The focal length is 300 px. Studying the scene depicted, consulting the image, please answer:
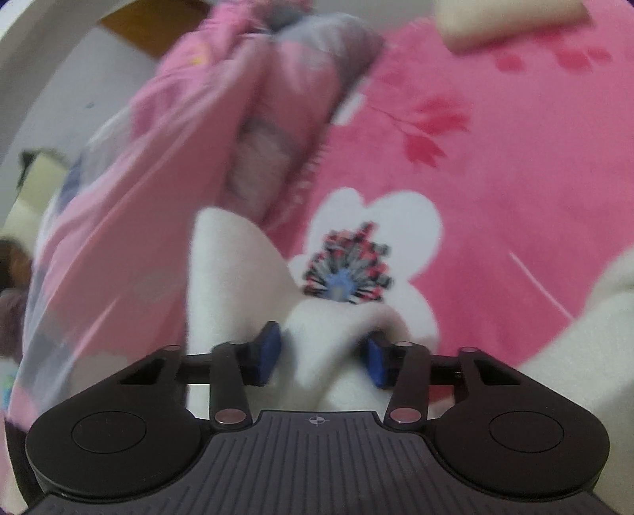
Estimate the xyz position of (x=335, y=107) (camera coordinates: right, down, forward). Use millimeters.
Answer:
(30, -286, 502)

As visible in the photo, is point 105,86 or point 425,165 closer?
point 425,165

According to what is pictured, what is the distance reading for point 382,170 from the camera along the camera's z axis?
312 millimetres

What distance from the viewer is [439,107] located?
0.289 metres

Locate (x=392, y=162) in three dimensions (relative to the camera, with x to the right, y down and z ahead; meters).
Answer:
(0.080, -0.107, 0.305)

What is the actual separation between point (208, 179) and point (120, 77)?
2.246m

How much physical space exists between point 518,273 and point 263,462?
17.1cm

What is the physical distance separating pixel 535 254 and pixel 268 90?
453 mm

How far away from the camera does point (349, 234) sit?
0.300 m

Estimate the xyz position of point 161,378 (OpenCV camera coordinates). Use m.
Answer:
(-0.046, 0.034, 0.072)

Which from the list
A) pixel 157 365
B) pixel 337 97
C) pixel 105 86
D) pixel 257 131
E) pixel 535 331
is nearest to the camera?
pixel 157 365

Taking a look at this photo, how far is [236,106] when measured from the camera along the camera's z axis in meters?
0.367

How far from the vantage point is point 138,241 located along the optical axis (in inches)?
10.75

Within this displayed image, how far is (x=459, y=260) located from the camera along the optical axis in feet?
0.628

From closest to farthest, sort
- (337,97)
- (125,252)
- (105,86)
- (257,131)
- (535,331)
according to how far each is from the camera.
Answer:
(535,331)
(125,252)
(257,131)
(337,97)
(105,86)

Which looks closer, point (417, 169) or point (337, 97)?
point (417, 169)

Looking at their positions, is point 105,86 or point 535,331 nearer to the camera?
point 535,331

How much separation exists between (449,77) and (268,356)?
384 millimetres

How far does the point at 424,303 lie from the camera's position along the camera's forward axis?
19.9 centimetres

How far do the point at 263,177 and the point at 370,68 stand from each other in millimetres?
342

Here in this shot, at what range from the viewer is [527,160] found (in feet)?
0.569

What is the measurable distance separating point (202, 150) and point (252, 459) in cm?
34.8

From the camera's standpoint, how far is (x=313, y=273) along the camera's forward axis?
31.5cm
